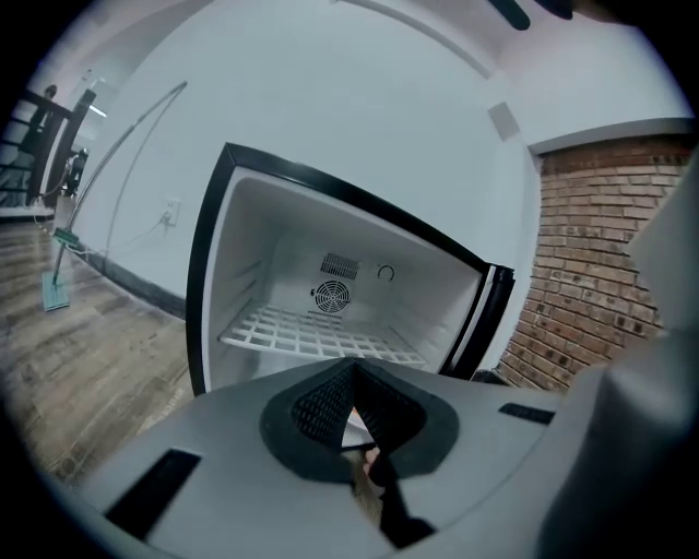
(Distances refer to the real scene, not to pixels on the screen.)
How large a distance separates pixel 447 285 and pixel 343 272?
21.7cm

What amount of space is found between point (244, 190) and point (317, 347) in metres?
0.228

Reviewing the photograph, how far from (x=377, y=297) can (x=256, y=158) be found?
0.364 metres

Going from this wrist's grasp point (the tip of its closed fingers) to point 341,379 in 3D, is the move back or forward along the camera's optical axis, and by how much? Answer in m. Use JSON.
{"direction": "back", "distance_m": 0.023}

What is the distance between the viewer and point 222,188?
0.373 feet

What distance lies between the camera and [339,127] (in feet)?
1.200

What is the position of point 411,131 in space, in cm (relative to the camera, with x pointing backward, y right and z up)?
(-41.8, 20.1, 48.5)

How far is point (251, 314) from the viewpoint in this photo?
26.4 cm

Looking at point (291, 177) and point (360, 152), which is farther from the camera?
point (360, 152)

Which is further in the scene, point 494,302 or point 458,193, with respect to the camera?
point 458,193

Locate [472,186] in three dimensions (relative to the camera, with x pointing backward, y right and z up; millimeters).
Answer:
(-512, 483, 363)

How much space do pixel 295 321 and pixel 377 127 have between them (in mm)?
581

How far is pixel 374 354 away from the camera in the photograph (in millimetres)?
272

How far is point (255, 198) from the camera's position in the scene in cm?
15.7

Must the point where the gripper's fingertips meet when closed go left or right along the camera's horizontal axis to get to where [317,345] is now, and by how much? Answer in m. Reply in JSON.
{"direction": "left", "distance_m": 0.060}

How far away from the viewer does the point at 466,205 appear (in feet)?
1.695

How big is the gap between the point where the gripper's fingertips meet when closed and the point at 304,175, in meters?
0.158

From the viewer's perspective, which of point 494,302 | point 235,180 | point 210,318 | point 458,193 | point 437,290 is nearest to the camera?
point 235,180

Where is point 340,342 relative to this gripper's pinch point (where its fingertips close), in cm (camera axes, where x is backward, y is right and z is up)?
(-16.9, -2.6, -6.2)

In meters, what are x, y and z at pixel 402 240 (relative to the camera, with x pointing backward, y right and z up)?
(-0.198, 0.065, 0.046)

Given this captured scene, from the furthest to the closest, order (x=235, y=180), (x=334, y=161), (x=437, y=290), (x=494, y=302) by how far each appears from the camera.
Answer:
1. (x=334, y=161)
2. (x=437, y=290)
3. (x=494, y=302)
4. (x=235, y=180)

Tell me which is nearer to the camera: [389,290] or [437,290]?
[437,290]

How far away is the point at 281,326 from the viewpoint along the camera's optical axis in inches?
10.41

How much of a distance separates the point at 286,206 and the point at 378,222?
11.0cm

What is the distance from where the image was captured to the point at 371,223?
0.554ft

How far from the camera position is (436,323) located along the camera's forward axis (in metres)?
0.284

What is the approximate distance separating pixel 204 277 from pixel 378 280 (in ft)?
1.119
